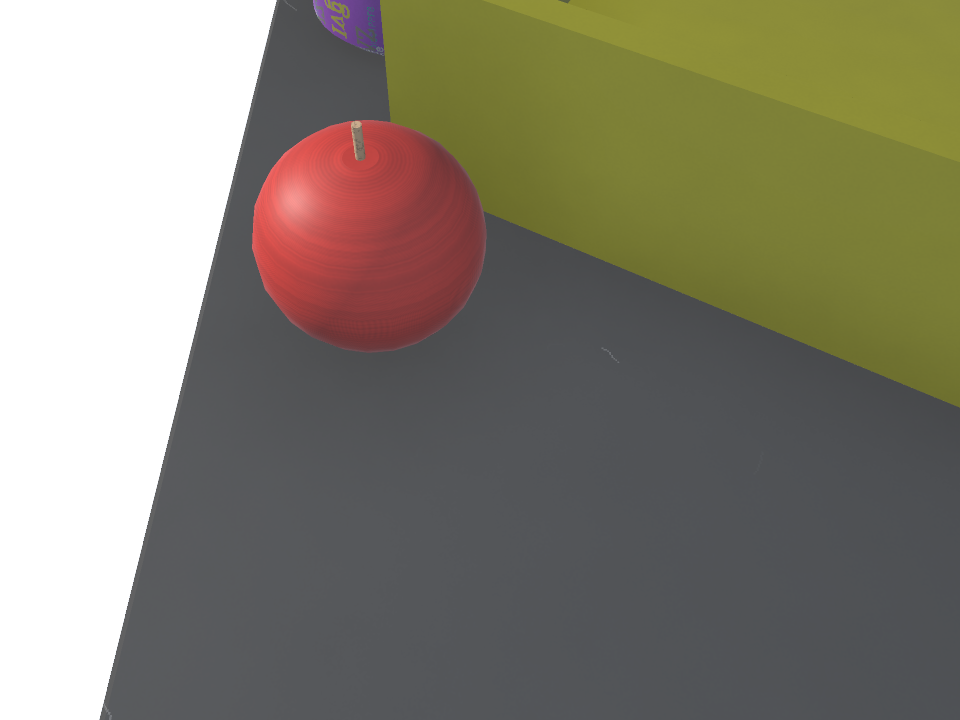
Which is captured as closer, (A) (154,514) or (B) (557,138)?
(A) (154,514)

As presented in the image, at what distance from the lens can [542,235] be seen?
0.275m

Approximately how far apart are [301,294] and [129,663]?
95 mm

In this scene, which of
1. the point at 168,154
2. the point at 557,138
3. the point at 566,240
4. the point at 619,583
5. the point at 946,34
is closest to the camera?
the point at 619,583

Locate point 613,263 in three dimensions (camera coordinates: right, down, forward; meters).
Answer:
(0.042, -0.030, 0.268)

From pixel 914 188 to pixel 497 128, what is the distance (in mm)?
112

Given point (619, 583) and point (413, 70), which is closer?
point (619, 583)

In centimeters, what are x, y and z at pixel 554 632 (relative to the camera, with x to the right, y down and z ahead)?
(1.8, 6.4, 20.4)

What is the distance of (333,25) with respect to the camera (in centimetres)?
31.8

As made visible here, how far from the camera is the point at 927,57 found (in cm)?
32.5

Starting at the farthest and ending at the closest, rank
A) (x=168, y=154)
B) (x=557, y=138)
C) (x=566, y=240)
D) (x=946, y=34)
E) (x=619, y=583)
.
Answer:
(x=168, y=154)
(x=946, y=34)
(x=566, y=240)
(x=557, y=138)
(x=619, y=583)

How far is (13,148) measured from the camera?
137.4 cm

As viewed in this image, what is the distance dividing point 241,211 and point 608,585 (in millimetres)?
165

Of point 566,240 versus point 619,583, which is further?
point 566,240

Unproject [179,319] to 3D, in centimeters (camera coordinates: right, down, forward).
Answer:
(-41.4, -5.6, 118.8)

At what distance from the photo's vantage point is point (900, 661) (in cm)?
20.1

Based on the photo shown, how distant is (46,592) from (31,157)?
737mm

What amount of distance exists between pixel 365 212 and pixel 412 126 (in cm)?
7.4

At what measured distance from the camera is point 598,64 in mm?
216

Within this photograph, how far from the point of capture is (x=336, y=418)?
0.236 metres

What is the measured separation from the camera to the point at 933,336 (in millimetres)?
227

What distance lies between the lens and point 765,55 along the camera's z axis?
0.324 m
